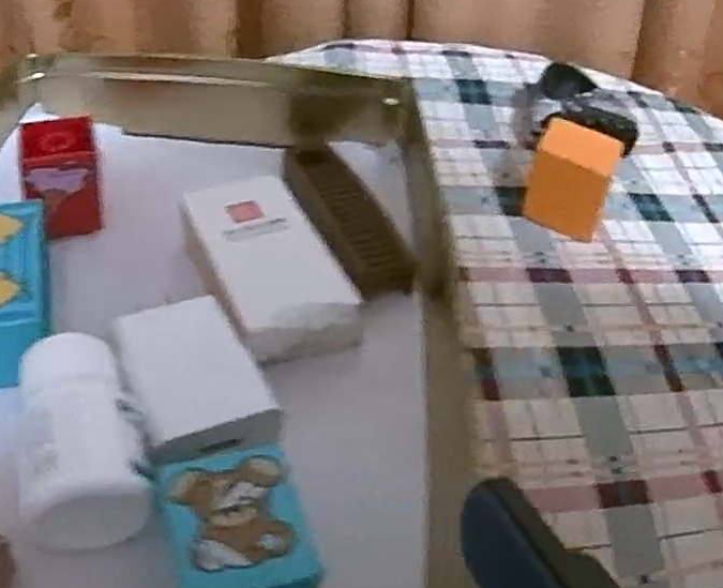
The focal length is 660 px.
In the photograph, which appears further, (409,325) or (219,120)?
(219,120)

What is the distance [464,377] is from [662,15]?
47.2 cm

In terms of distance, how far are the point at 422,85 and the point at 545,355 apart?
0.208 m

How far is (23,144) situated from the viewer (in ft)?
0.730

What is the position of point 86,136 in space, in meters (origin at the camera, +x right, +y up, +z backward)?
(-0.107, 0.063, -0.237)

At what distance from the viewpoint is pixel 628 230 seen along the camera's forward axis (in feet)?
1.029

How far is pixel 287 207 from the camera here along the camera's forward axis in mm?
241

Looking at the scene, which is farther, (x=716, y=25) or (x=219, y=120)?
(x=716, y=25)

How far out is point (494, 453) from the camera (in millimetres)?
215

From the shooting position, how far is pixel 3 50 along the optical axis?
0.507 meters

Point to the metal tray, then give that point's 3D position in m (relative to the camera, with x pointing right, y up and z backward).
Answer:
(443, 423), at (0.025, -0.037, -0.187)

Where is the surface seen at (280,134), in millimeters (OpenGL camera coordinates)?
(-38, 78, -313)

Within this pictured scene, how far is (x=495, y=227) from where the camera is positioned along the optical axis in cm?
30.5

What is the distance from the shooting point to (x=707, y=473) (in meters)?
0.214

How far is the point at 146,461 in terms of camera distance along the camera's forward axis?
0.511 ft

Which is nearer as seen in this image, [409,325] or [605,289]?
[409,325]

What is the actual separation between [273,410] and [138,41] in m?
0.424

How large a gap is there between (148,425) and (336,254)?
0.363 feet
